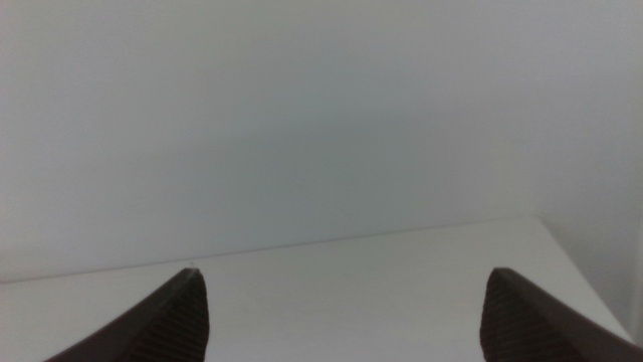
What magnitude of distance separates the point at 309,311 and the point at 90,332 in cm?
26.0

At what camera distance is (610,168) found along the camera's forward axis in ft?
1.906

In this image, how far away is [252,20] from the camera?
544mm

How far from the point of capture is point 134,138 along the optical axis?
0.617m

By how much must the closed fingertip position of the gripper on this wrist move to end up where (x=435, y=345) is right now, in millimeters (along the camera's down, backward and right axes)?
(126, -316, 102)

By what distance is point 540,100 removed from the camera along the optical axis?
1.823ft

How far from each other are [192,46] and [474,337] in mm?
456

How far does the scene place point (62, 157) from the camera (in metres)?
0.636

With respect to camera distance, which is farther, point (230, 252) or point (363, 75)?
point (230, 252)

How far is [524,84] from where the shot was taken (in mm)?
551

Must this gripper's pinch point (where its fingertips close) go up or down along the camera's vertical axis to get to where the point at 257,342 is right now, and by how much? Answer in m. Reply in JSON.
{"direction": "down", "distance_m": 0.137}

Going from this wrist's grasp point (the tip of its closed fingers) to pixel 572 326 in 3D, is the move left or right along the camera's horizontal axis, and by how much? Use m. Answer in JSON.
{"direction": "right", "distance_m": 0.041}

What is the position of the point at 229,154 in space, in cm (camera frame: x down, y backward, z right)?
(-3.5, -61.5, -12.5)

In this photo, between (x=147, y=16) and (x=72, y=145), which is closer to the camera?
(x=147, y=16)

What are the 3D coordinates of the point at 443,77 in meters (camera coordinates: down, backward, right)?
(-0.124, -0.555, 0.148)

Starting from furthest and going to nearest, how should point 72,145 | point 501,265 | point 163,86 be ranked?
point 72,145 → point 163,86 → point 501,265

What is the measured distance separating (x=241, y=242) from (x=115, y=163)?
8.19 inches

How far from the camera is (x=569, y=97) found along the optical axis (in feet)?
1.808

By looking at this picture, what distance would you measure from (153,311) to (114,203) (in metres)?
0.628

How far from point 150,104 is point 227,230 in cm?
20.6

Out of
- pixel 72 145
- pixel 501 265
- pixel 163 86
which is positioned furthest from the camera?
pixel 72 145

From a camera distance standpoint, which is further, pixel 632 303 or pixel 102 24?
pixel 632 303

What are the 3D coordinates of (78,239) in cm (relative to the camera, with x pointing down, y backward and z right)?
(9.0, -69.0, -36.7)

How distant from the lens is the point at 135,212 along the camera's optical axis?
26.16 inches

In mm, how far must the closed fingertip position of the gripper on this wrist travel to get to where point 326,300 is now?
421

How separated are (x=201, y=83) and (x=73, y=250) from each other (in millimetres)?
343

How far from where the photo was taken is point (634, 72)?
1.751 ft
